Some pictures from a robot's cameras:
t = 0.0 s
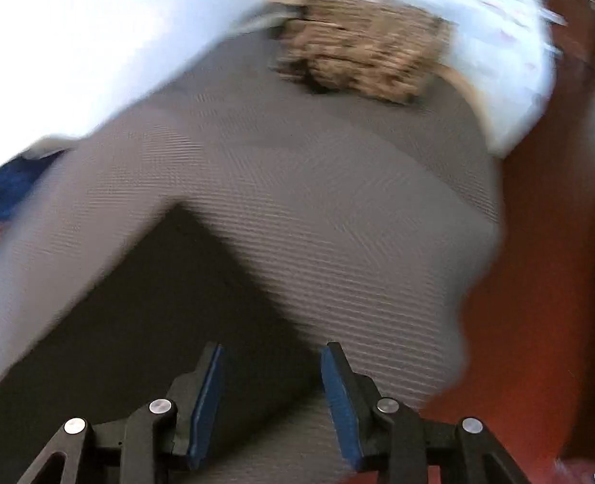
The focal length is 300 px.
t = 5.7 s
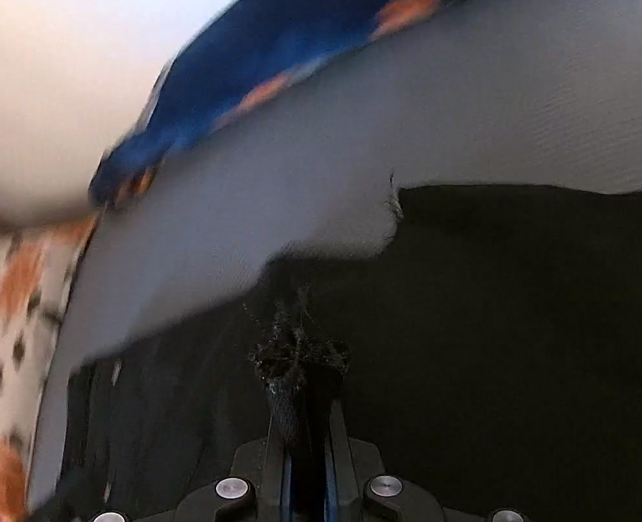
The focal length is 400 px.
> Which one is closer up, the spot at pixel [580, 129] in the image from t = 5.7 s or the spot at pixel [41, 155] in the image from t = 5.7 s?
the spot at pixel [580, 129] in the image from t = 5.7 s
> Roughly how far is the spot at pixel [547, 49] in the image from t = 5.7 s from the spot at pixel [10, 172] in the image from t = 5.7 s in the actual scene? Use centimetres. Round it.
104 cm
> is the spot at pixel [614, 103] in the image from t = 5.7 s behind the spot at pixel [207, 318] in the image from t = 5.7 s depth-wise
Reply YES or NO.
NO
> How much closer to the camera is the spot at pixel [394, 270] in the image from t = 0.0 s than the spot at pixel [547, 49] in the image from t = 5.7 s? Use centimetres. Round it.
5 cm
